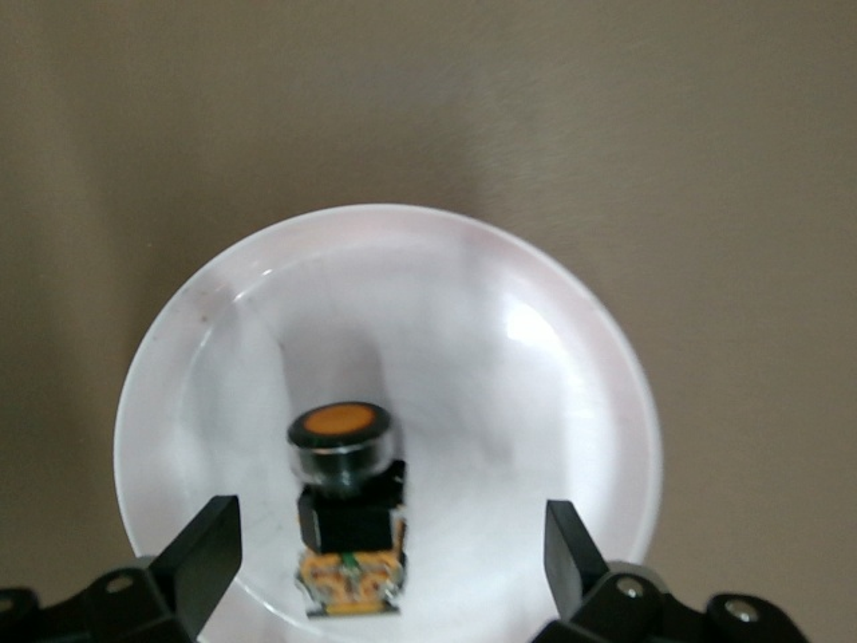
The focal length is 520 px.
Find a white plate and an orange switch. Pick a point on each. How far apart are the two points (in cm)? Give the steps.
White plate: pixel (536, 377), depth ≈ 18.3 cm
Orange switch: pixel (346, 504), depth ≈ 16.2 cm
Difference in the image plane ≈ 7.4 cm
Depth difference = 18.3 - 16.2 = 2.1 cm
Straight-line distance = sqrt(difference in the image plane^2 + depth difference^2) = sqrt(7.4^2 + 2.1^2) = 7.7 cm
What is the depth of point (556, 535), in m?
0.13
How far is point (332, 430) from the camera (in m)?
0.17
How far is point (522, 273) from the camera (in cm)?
16.9
